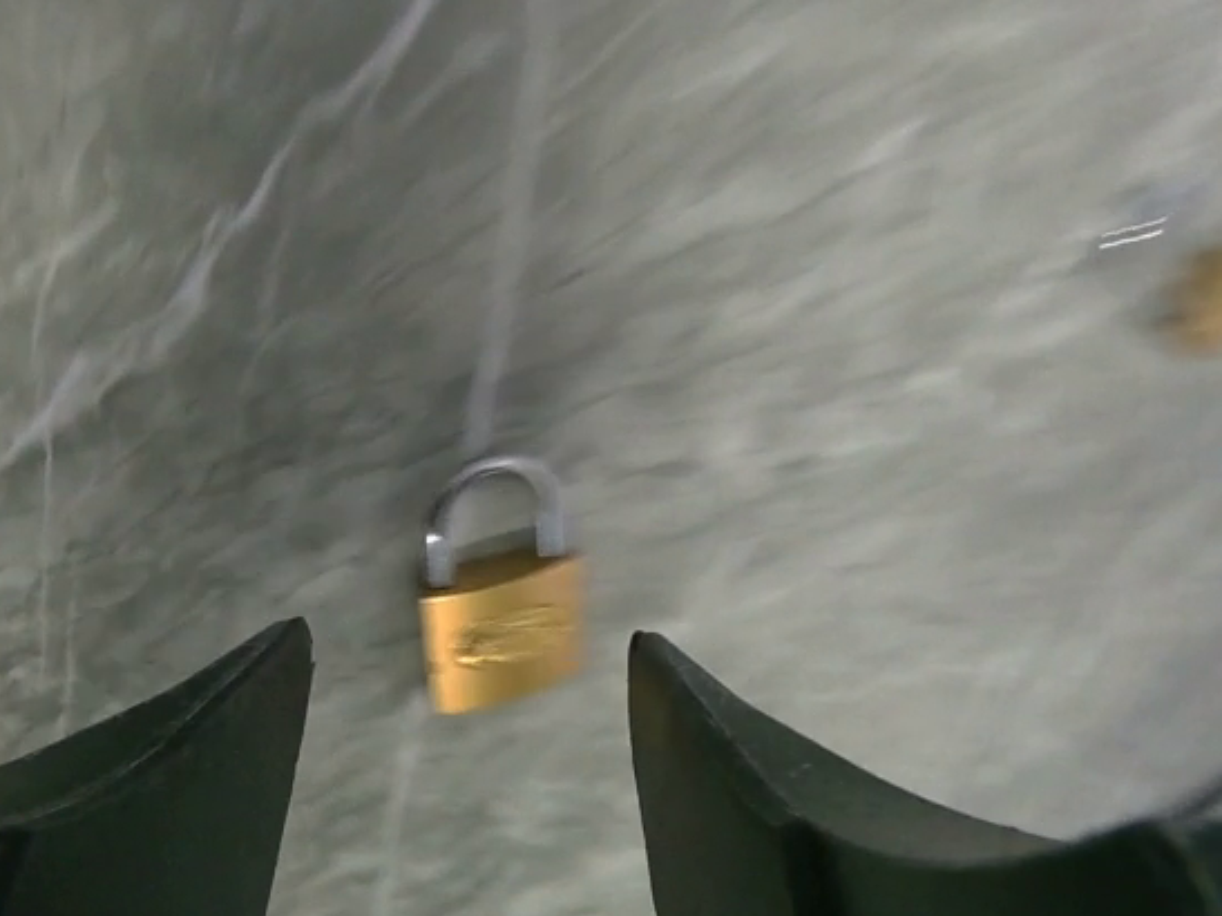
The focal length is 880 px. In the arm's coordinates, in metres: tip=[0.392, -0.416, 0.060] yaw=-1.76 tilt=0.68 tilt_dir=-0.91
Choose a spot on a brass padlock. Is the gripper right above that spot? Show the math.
Brass padlock: at (499, 613)
Where the gripper would land: (382, 557)
Gap right in the picture ≈ 0.023 m
Gap up in the picture ≈ -0.013 m
Picture right, in the arm's axes = (cos(yaw), sin(yaw)) = (cos(-1.76), sin(-1.76)) = (-0.188, -0.982)
Picture up, in the arm's axes = (-sin(yaw), cos(yaw)) = (0.982, -0.188)
Move = gap right * picture right + gap up * picture up = 0.023 * (-0.188, -0.982) + (-0.013) * (0.982, -0.188) = (-0.017, -0.020) m
New position = tip + move = (0.392, -0.416) + (-0.017, -0.020) = (0.375, -0.436) m
Distance to move = sqrt((-0.017)^2 + (-0.020)^2) = 0.026 m
Lined up (within 0.02 m)? 0.026 >= 0.02, so no
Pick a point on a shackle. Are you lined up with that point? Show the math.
Shackle: at (441, 564)
Where the gripper would land: (382, 557)
Gap right in the picture ≈ 0.014 m
Gap up in the picture ≈ -0.003 m
Picture right, in the arm's axes = (cos(yaw), sin(yaw)) = (cos(-1.76), sin(-1.76)) = (-0.188, -0.982)
Picture up, in the arm's axes = (-sin(yaw), cos(yaw)) = (0.982, -0.188)
Move = gap right * picture right + gap up * picture up = 0.014 * (-0.188, -0.982) + (-0.003) * (0.982, -0.188) = (-0.006, -0.013) m
New position = tip + move = (0.392, -0.416) + (-0.006, -0.013) = (0.386, -0.429) m
Distance to move = sqrt((-0.006)^2 + (-0.013)^2) = 0.014 m
Lined up (within 0.02 m)? 0.014 < 0.02, so yes
